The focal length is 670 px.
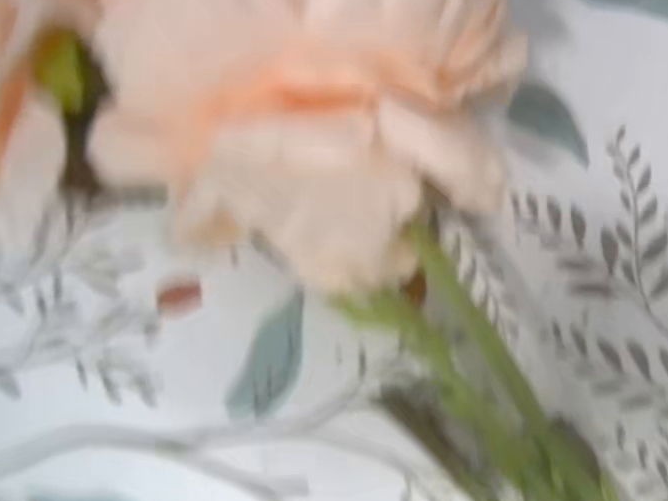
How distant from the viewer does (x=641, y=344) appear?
0.448ft

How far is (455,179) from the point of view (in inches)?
4.69

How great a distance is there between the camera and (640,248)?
14.1 cm

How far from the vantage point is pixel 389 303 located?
0.504 feet

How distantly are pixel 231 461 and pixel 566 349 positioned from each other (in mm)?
76

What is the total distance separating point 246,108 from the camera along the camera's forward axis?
12.3 cm

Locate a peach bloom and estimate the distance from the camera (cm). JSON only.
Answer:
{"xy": [297, 64], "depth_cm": 11.9}

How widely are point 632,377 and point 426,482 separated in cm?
5.0

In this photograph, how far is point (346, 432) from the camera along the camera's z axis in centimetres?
15.1

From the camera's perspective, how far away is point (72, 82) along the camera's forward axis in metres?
0.138

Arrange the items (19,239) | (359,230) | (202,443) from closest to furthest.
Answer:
(359,230) → (202,443) → (19,239)

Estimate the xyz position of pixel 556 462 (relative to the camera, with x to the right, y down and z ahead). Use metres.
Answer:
(0.047, 0.043, 0.137)

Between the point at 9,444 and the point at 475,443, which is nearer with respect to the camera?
the point at 475,443

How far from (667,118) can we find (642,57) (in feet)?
0.049

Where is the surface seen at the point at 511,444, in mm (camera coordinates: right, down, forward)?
(37, 39, 140)

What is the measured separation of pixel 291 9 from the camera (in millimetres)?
117

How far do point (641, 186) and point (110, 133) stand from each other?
0.103 m

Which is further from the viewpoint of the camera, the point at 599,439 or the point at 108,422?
the point at 108,422
